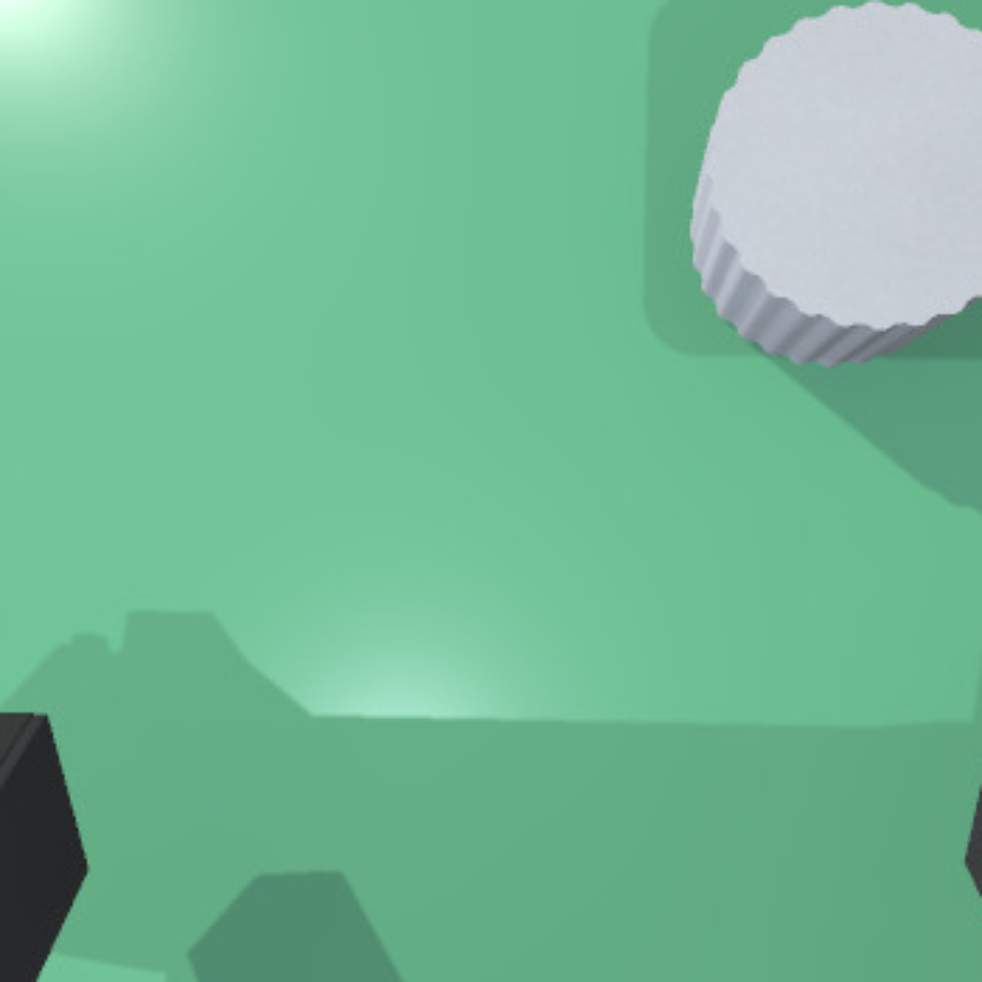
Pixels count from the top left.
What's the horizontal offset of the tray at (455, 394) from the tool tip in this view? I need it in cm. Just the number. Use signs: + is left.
+0.9
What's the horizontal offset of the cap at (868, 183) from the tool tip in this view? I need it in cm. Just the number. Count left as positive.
-3.5
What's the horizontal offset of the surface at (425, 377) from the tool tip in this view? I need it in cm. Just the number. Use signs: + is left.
+1.3
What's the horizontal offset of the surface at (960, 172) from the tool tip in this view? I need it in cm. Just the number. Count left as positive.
-4.4
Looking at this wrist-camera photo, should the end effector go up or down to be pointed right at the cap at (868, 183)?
up
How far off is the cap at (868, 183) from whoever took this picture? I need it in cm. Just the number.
10.7
